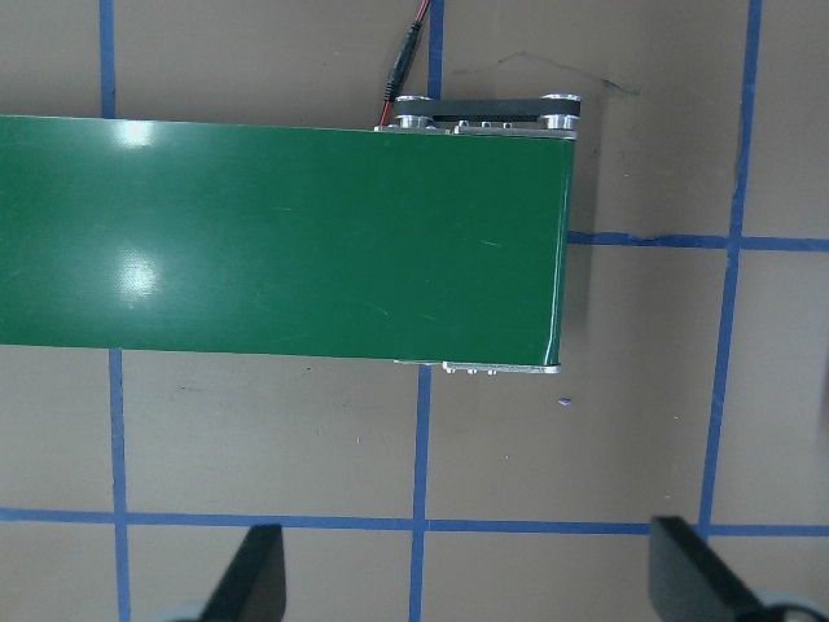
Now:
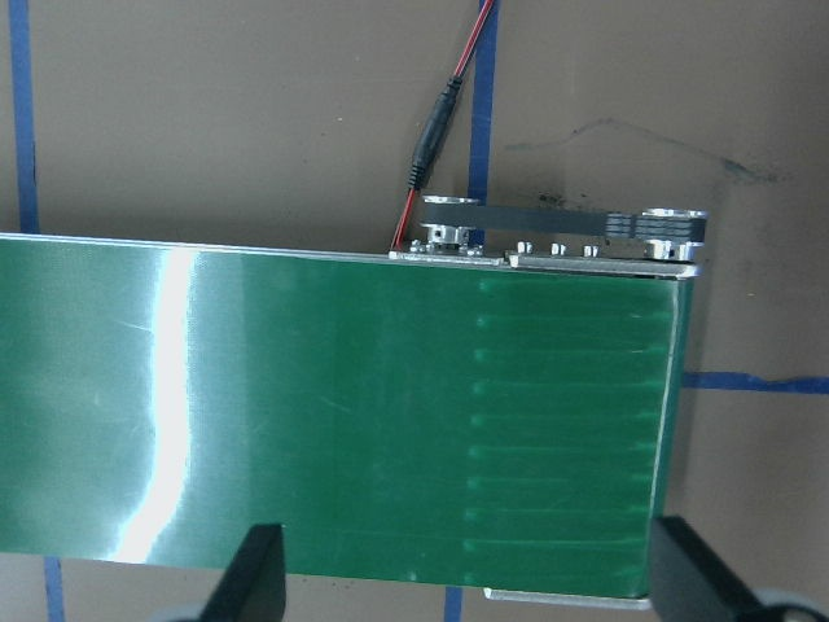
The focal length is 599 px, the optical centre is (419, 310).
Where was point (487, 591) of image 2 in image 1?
[445, 364]
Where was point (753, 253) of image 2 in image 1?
[626, 146]
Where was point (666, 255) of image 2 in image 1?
[556, 125]
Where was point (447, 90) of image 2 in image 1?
[411, 30]
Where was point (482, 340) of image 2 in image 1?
[437, 183]
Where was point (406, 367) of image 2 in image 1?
[386, 203]
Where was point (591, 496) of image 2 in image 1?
[512, 292]
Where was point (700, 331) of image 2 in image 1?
[592, 202]
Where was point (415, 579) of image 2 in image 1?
[394, 355]
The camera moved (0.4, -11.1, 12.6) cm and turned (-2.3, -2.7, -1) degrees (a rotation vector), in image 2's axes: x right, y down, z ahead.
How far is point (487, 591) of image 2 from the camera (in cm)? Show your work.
Match in image 1: (445, 364)
Lens distortion: small
With the camera's turn undone = (445, 364) rotated by (2.3, 2.7, 1) degrees = (473, 341)
Shift in y = 341 - 591 = -250 px
Pixels from centre = 341 - 310 = 31 px
Depth = (focal length · move down - pixels from centre · move ahead) / shift = (599 · (-11.1) - 31 · 12.6) / (-250) = (-6648.9 - 390.6) / (-250) = -7039.5 / (-250) = 28.2 cm
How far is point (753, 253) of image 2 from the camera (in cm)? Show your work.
Match in image 1: (626, 146)
Lens distortion: small
With the camera's turn undone = (626, 146) rotated by (2.3, 2.7, 1) degrees = (664, 121)
Shift in y = 121 - 253 = -132 px
Pixels from centre = 121 - 310 = -189 px
Depth = (focal length · move down - pixels from centre · move ahead) / shift = (599 · (-11.1) - (-189) · 12.6) / (-132) = (-6648.9 - (-2381.4)) / (-132) = -4267.5 / (-132) = 32.3 cm
